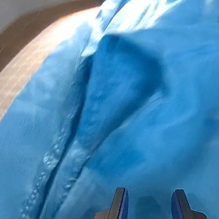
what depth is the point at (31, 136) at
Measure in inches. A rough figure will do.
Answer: 8
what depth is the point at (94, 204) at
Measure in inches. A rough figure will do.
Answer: 5
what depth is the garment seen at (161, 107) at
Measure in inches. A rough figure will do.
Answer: 6
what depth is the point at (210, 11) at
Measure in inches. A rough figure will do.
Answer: 9
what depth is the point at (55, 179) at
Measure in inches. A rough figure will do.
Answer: 6
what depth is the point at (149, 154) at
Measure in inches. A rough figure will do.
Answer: 5
